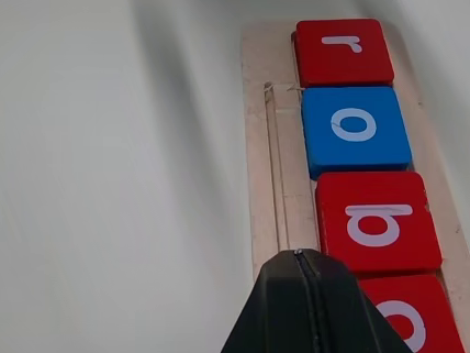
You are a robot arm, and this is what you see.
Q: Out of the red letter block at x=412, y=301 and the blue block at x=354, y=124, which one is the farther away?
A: The blue block
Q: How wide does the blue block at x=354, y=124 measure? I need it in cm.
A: 3.2cm
